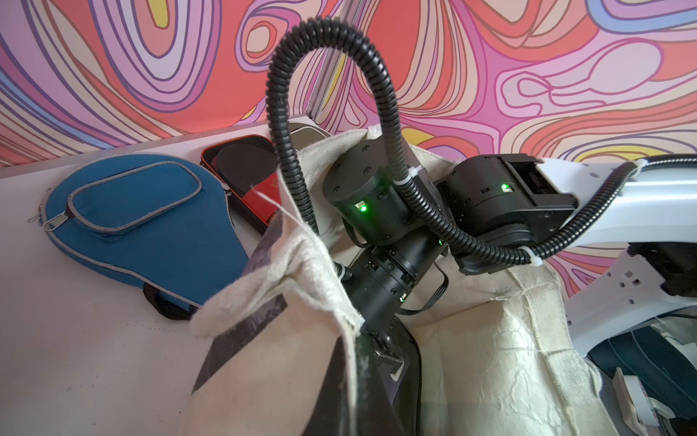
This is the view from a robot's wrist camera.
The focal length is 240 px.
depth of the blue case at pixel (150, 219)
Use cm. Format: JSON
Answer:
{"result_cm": 33.7}
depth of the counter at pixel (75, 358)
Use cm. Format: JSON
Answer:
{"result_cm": 24.5}
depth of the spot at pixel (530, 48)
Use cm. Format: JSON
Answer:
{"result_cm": 51.7}
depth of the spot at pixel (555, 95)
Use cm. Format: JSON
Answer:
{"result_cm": 52.5}
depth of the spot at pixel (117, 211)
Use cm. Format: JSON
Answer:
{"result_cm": 32.0}
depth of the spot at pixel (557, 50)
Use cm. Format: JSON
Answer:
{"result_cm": 49.7}
